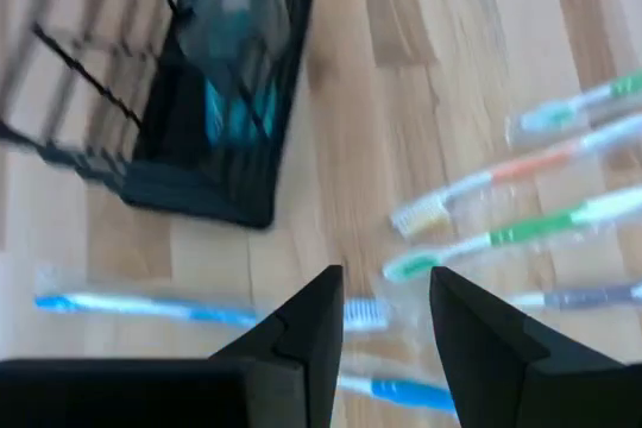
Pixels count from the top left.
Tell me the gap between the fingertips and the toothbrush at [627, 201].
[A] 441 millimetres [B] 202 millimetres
B

